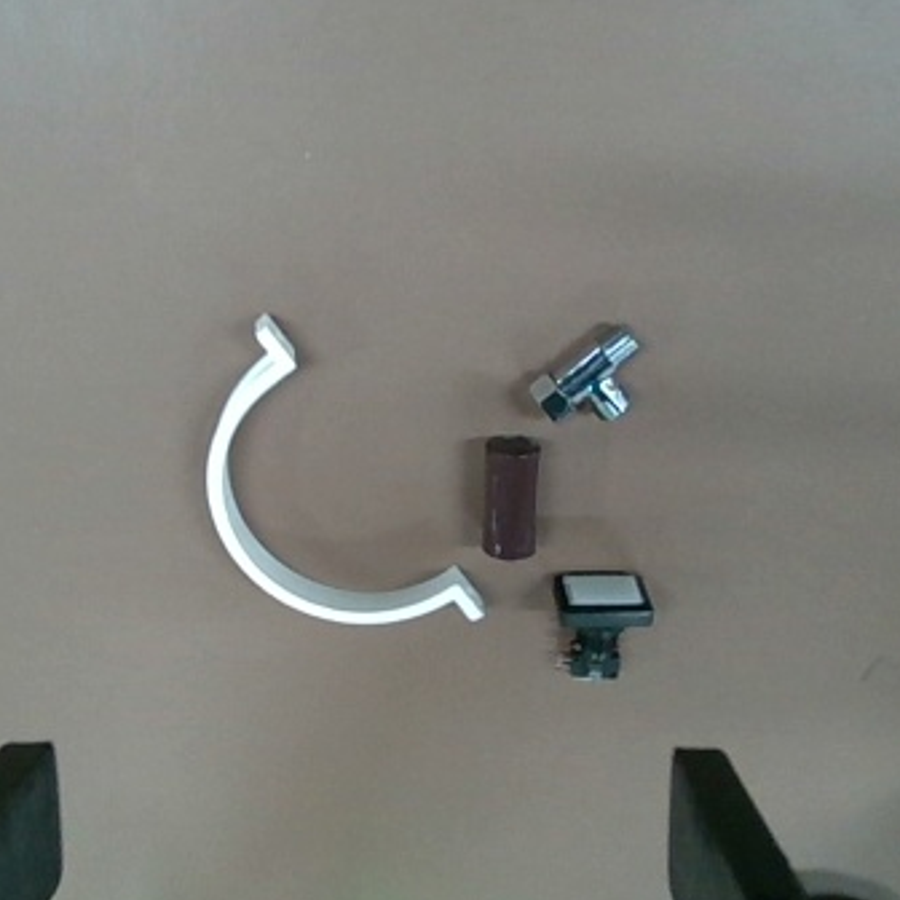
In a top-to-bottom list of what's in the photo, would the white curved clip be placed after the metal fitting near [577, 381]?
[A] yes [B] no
A
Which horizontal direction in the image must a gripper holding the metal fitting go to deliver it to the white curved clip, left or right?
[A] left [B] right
A
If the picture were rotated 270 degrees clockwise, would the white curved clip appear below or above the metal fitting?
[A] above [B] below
B
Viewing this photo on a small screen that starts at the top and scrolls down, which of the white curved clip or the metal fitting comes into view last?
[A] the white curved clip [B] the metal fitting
A
